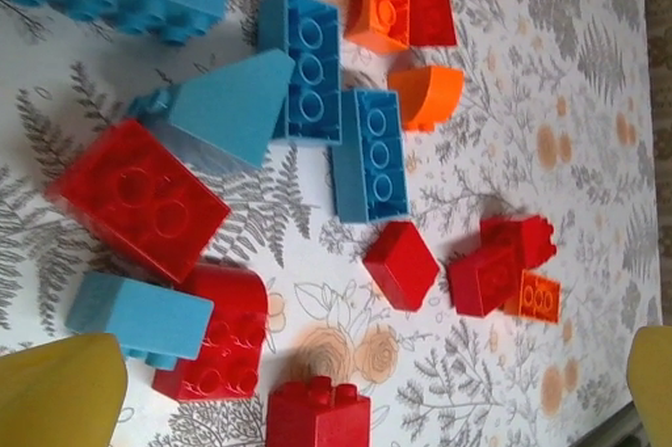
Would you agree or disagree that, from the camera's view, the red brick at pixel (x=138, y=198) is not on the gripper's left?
disagree
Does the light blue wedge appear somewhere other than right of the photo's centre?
yes
